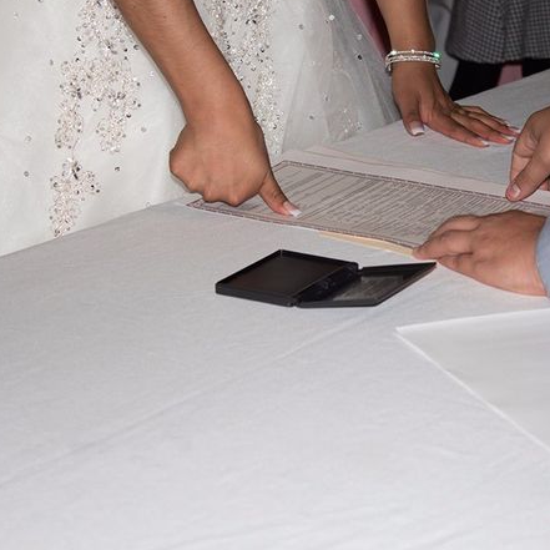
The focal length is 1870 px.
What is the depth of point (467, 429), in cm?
132.8
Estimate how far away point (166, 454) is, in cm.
130.7
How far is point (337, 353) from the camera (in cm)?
143.1
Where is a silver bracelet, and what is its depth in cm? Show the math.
Pixel: (412, 57)
Opposite edges: (385, 59), (439, 56)
Apparent size = √((439 − 385)² + (59 − 56)²) = 54 px
True size ≈ 6.0 cm
Distance from the camera = focal length × true size ÷ apparent size = 1870 × 6.0 ÷ 54 = 207.8 cm
